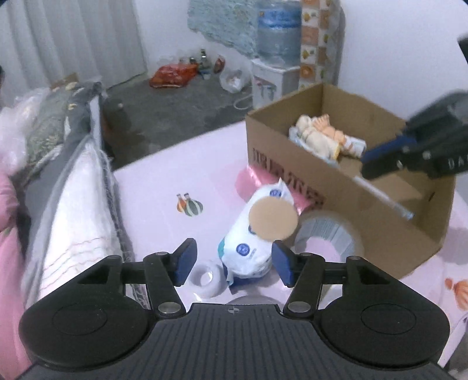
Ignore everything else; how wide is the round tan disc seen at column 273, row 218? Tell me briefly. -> Somewhere near 5.1 cm.
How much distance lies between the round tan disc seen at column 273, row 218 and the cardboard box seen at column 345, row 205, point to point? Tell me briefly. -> I get 9.7 cm.
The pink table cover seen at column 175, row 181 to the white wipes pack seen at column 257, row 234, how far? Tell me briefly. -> They're about 21.9 cm apart.
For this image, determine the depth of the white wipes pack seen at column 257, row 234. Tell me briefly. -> 21.7 cm.
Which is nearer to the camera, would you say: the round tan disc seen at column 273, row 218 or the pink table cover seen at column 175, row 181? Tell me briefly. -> The nearer one is the round tan disc.
